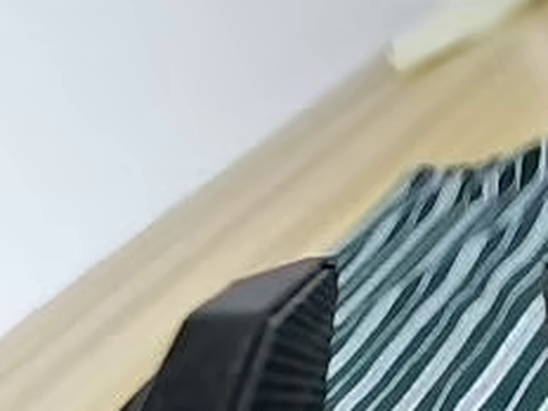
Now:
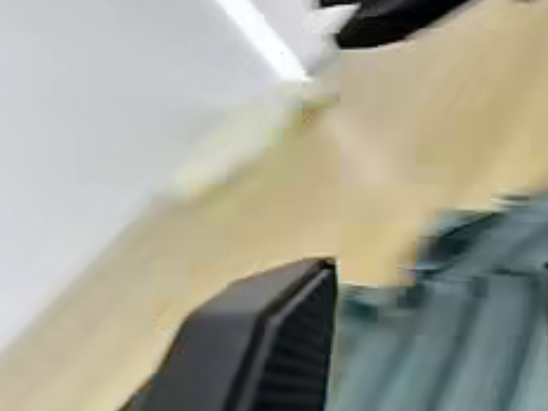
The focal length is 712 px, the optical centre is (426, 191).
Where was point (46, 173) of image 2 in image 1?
[282, 34]
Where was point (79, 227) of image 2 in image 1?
[302, 92]
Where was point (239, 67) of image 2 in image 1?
out of view
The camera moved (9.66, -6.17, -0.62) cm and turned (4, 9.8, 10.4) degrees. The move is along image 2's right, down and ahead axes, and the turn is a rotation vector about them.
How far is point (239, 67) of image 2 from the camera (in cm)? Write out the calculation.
Match in image 1: out of view, so can't triangulate
Estimated depth ≈ 108.0 cm
